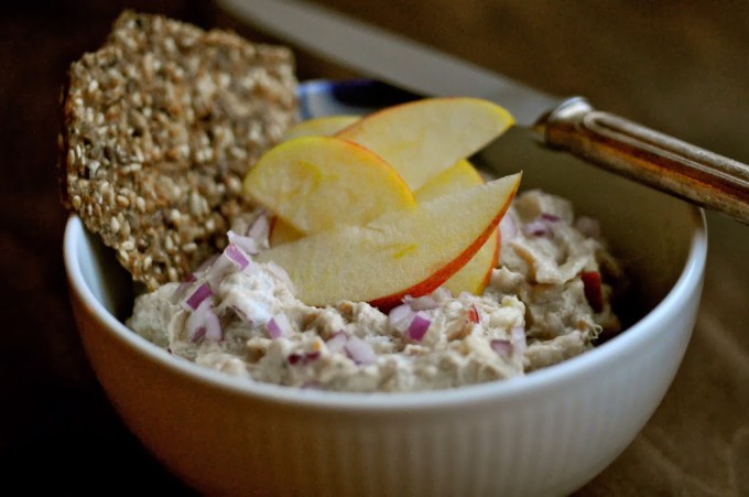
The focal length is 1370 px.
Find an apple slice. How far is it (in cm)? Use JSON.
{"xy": [394, 248], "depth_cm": 32.5}
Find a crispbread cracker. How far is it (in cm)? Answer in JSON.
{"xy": [170, 137], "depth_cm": 36.9}
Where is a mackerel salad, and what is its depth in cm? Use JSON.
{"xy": [400, 336], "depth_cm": 30.4}
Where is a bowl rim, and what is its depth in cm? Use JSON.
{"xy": [415, 397], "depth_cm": 27.0}
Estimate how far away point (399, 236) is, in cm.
32.8
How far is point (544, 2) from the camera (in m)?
0.471
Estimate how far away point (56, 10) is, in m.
0.479
